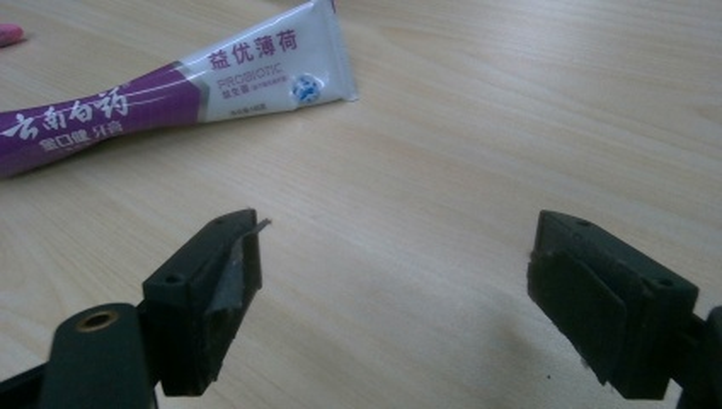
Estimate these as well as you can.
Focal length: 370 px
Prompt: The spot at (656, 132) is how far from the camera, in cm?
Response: About 14.8 centimeters

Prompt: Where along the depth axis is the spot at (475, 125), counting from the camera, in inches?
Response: About 6.3 inches

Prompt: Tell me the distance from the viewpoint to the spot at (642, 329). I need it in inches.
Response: About 2.5 inches

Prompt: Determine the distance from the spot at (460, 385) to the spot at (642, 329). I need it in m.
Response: About 0.064 meters

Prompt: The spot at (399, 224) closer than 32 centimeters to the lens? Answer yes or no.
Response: Yes

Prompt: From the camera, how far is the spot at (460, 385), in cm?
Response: About 11.4 centimeters

